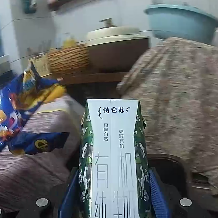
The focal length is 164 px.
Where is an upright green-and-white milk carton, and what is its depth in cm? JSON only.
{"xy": [115, 178], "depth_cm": 10.4}
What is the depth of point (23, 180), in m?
0.215
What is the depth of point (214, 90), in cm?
49.2
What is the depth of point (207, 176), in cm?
66.5
